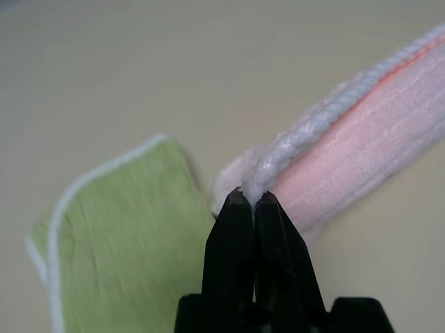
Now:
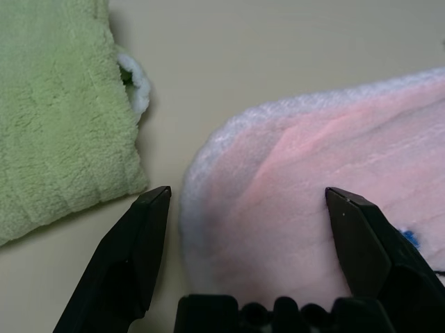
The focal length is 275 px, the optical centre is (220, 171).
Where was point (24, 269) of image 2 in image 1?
out of view
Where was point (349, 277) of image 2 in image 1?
on the gripper
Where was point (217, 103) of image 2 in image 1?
hidden
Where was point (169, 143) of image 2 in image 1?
hidden
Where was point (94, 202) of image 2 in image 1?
hidden
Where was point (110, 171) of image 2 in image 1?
hidden
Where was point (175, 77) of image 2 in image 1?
hidden
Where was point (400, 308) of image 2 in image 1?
on the gripper
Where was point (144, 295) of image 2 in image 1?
on the gripper
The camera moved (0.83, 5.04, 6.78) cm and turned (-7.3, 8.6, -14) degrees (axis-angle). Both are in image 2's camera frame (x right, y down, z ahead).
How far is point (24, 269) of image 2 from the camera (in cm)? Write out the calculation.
Same point in image 1: out of view, so can't triangulate
Depth ≈ 11.8 cm
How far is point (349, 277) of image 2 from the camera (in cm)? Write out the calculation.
Same point in image 1: it moves with the camera, so can't triangulate
Depth ≈ 9.6 cm
